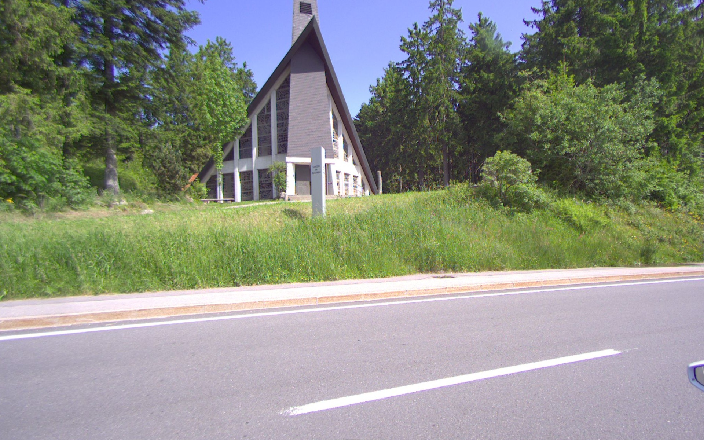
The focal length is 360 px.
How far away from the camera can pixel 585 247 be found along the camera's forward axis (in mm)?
13538

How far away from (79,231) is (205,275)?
9.56 ft

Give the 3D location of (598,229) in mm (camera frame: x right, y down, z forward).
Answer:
(10116, 288, 14972)

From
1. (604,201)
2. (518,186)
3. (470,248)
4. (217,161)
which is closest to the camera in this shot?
(470,248)

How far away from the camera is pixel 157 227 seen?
10620mm

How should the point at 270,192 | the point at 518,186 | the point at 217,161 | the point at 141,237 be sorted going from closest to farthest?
the point at 141,237, the point at 518,186, the point at 217,161, the point at 270,192

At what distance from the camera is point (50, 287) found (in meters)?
7.29

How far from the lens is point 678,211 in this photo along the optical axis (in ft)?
61.7

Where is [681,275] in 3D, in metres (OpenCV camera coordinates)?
(9.72, 1.52, 10.75)

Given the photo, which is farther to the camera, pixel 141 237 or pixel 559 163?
pixel 559 163

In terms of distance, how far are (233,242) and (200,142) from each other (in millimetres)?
44333

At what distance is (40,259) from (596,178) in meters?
20.9

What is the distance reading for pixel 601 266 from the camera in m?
12.2

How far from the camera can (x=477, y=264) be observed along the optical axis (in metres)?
11.6

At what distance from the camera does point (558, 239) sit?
13.8 m

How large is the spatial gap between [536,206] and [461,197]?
10.5 feet

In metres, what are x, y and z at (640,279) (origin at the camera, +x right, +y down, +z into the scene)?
(7.81, 1.50, 9.87)

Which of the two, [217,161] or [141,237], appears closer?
[141,237]

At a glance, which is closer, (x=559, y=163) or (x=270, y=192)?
(x=559, y=163)

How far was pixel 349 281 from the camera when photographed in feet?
29.4

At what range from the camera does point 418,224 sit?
1203 centimetres

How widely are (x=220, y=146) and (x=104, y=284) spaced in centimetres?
2503

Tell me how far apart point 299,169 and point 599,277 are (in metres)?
22.4
